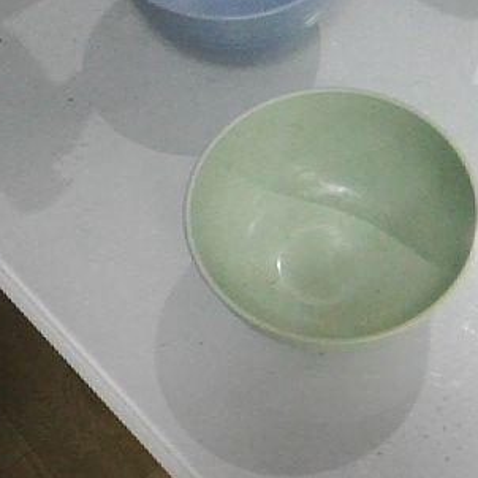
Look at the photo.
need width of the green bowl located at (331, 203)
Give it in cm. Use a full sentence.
The real-world width of the green bowl located at (331, 203) is close to 12.3 cm.
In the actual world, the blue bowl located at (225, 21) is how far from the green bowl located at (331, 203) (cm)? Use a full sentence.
Taking depth into account, the blue bowl located at (225, 21) and the green bowl located at (331, 203) are 10.5 cm apart.
